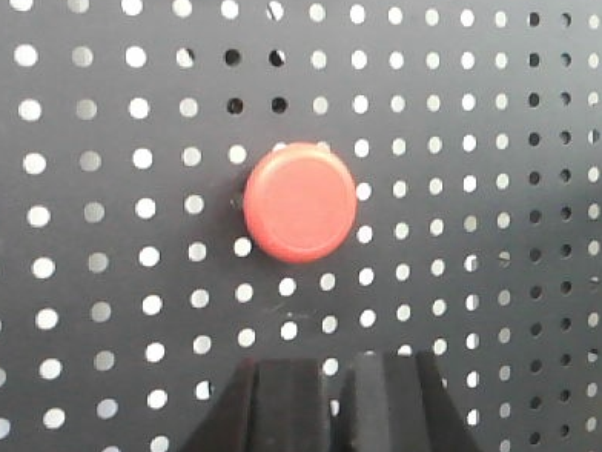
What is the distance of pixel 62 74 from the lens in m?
0.23

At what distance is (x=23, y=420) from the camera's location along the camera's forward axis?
241 millimetres

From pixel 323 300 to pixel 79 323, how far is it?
0.282 feet

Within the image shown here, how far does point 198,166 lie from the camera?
254mm

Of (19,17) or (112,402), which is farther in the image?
(112,402)

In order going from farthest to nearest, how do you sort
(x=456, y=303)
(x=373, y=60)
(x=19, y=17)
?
(x=456, y=303)
(x=373, y=60)
(x=19, y=17)

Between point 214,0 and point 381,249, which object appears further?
point 381,249

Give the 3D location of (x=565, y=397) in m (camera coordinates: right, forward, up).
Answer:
(0.120, 0.339, -0.077)

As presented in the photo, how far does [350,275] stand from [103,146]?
0.10m

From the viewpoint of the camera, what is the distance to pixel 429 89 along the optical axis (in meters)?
0.28

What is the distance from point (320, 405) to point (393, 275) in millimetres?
192

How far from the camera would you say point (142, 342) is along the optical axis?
0.831 feet

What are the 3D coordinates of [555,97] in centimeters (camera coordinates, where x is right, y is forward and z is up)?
(10.5, 30.8, 5.3)

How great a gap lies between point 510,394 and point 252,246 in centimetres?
13.7

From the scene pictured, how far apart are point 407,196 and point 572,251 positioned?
0.290 feet

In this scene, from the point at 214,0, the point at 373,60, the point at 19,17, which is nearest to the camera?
the point at 19,17

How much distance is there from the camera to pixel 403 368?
105 millimetres

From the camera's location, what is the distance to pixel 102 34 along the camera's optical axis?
23.7cm

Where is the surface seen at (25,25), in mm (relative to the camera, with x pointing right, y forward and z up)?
(-82, 228, 60)

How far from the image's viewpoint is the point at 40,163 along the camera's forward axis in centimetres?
23.5

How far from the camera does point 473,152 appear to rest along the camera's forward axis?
0.30 metres

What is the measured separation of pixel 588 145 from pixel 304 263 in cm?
13.9
